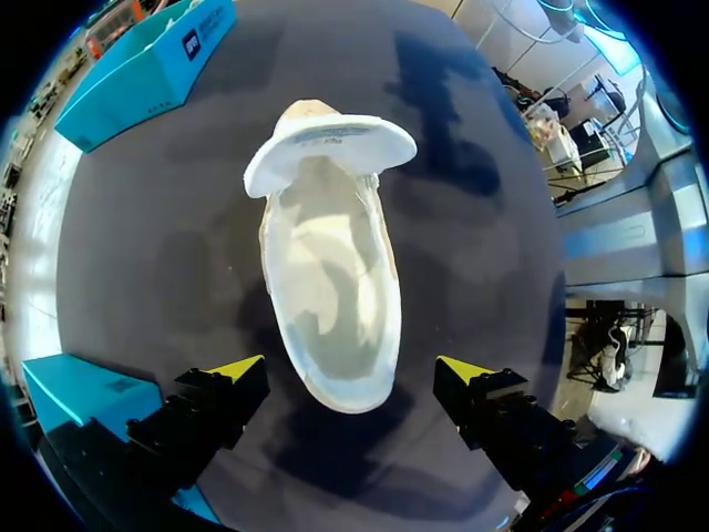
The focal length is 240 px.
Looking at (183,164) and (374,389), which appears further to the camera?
(183,164)

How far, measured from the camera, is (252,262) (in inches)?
8.91

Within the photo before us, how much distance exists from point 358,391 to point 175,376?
0.23 m

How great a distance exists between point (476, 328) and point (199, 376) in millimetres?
284

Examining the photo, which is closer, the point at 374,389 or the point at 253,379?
the point at 253,379

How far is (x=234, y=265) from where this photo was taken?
0.22 m

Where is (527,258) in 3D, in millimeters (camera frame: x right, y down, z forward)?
(263, -19, 279)

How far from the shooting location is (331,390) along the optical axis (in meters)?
0.12

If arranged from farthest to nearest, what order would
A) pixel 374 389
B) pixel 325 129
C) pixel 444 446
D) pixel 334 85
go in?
pixel 334 85 > pixel 444 446 > pixel 374 389 > pixel 325 129

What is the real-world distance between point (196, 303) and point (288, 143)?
216 millimetres

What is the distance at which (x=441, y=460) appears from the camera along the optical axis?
0.761 ft

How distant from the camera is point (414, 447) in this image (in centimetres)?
22.9

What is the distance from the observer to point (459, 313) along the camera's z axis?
25.3 centimetres

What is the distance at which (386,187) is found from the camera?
25.5cm

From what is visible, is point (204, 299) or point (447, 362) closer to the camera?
point (447, 362)

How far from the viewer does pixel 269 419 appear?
0.21 meters

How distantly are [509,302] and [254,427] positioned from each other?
0.36 metres

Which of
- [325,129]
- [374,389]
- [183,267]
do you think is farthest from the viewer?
[183,267]

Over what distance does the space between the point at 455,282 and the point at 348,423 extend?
20.5 centimetres

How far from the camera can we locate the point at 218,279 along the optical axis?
21.9cm

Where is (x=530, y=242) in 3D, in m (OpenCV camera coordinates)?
(0.273, -0.045, 0.283)

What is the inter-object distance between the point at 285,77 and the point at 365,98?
131mm

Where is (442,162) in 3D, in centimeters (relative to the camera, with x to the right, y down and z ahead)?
(12.0, -14.5, 27.1)
